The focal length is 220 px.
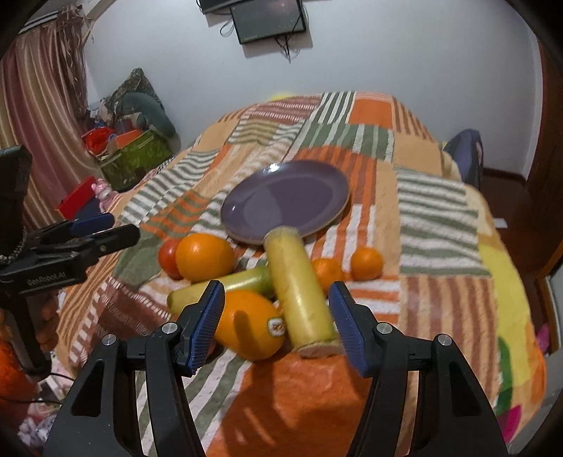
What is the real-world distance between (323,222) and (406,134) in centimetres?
36.9

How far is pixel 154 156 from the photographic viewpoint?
138.7 centimetres

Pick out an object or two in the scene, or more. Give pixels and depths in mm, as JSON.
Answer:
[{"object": "sticker", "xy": [276, 327], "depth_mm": 143}]

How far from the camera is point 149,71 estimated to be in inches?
42.49

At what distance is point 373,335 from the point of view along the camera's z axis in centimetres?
6.8

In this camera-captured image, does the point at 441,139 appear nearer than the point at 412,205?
No

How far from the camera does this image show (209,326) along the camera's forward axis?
8.5 cm

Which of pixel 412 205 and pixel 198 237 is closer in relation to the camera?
pixel 198 237

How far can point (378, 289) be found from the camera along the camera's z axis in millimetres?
188

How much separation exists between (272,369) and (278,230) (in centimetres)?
11.9

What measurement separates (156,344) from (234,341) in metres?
0.092

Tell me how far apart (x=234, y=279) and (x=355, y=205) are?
0.605ft

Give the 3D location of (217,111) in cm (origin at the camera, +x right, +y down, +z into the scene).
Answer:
(-40.1, -84.6, 131.0)

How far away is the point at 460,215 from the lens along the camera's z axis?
0.208 meters

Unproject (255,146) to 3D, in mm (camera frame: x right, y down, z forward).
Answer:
(-45, -202, 477)

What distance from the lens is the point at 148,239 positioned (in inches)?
12.38

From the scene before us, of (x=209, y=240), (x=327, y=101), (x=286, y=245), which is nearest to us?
(x=286, y=245)

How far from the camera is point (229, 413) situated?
0.118 metres
